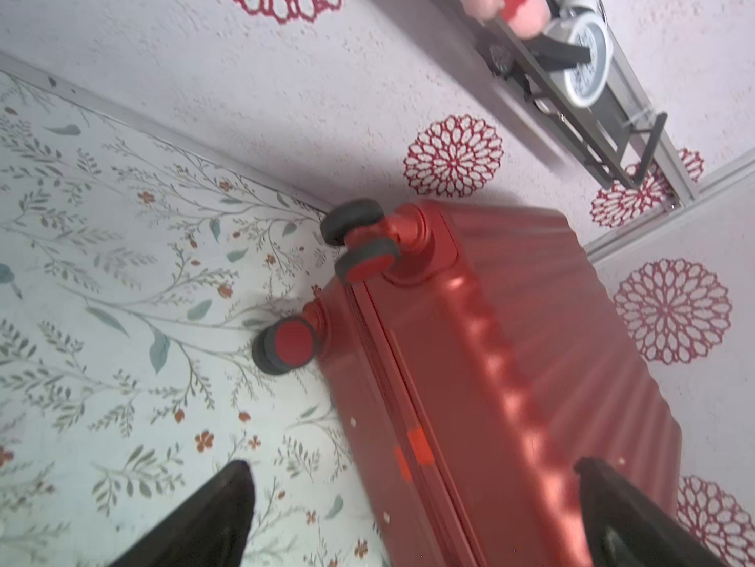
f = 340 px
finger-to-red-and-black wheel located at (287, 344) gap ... 11.5 inches
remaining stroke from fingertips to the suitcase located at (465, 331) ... 6.3 inches
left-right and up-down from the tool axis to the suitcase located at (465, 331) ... right: 1.2 inches, then down: 2.6 inches
